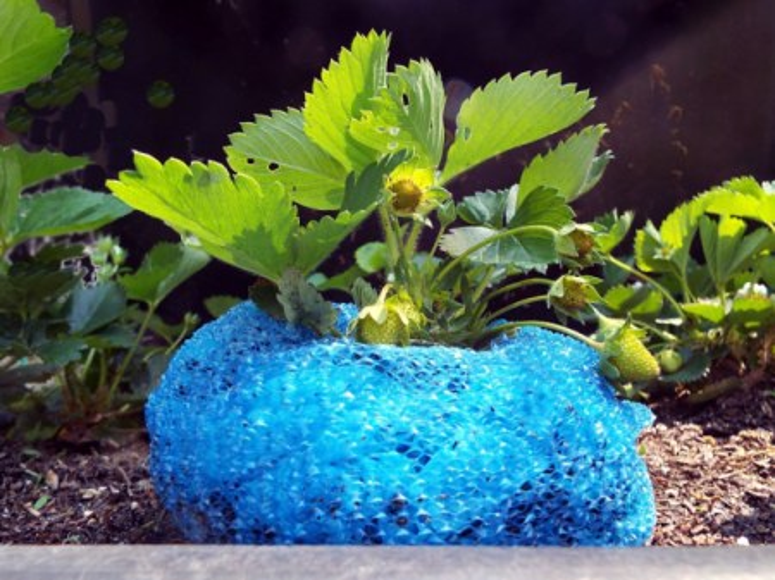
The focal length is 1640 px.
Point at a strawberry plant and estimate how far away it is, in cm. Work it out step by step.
Pixel: (402, 191)
Edge pixels: (116, 195), (619, 226)
Size in pixels = sqrt((619 - 116)^2 + (226 - 195)^2) = 504 px
Real size: about 22.6 cm
Distance from the camera = focal length * real size / size in pixels = 1640 * 22.6 / 504 = 73.5 cm
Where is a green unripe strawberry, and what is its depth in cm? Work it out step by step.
Pixel: (388, 320)
Edge pixels: (355, 333), (417, 310)
Size in pixels = sqrt((417 - 355)^2 + (333 - 310)^2) = 66 px
Real size: about 2.8 cm
Distance from the camera = focal length * real size / size in pixels = 1640 * 2.8 / 66 = 69.6 cm
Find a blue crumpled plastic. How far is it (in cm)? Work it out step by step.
Pixel: (395, 441)
Edge pixels: (150, 424), (643, 462)
Size in pixels = sqrt((643 - 150)^2 + (462 - 424)^2) = 494 px
Real size: about 20.0 cm
Distance from the camera = focal length * real size / size in pixels = 1640 * 20.0 / 494 = 66.4 cm
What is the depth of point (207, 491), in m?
0.673
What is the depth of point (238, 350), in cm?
71.7
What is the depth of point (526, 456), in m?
0.661
